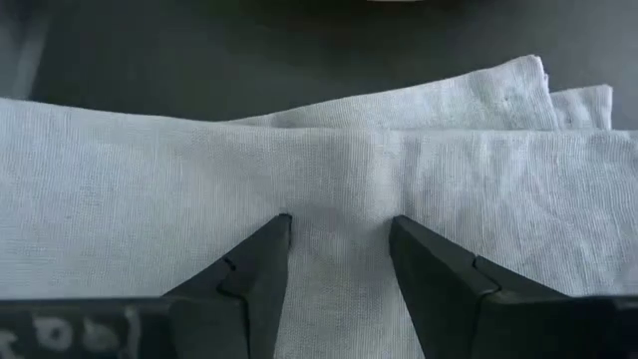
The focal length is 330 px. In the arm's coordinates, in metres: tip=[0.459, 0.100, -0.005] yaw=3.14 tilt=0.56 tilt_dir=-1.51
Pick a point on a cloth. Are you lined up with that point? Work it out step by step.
Cloth: at (138, 192)
Spot straight below the gripper: (349, 235)
Gap right in the picture ≈ -0.073 m
Gap up in the picture ≈ 0.014 m
Picture right, in the arm's axes = (cos(yaw), sin(yaw)) = (cos(3.14), sin(3.14)) = (-1.000, 0.002)
Picture up, in the arm's axes = (-sin(yaw), cos(yaw)) = (-0.002, -1.000)
Move = gap right × picture right + gap up × picture up = -0.073 × (-1.000, 0.002) + 0.014 × (-0.002, -1.000) = (0.073, -0.014) m
Goal = tip + move = (0.459, 0.100) + (0.073, -0.014) = (0.532, 0.086) m
Distance to move = √(0.073² + (-0.014)²) = 0.074 m
Lined up (within 0.02 m)? 0.074 ≥ 0.02, so no
